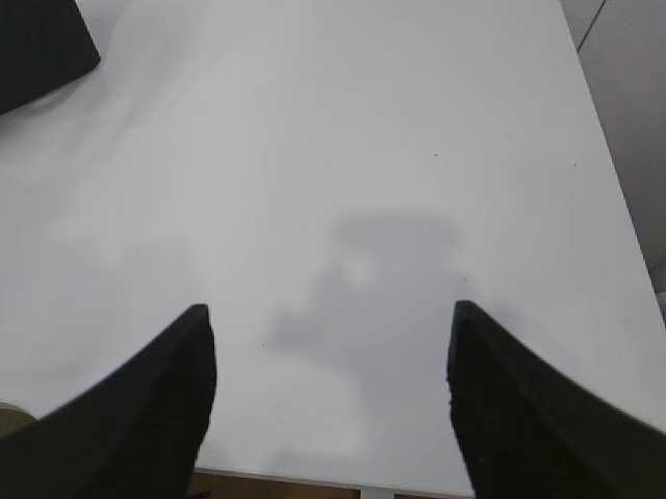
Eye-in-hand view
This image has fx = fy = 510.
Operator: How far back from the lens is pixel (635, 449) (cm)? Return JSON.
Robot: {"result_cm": 6.5}
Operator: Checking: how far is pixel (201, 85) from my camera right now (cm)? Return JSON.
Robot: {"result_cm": 51.1}
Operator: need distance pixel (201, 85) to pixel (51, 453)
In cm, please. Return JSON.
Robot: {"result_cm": 48.8}
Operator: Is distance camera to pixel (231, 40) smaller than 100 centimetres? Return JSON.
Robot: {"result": true}
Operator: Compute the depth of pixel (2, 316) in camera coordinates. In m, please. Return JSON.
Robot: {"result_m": 0.362}
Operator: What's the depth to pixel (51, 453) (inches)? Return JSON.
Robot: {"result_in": 2.6}
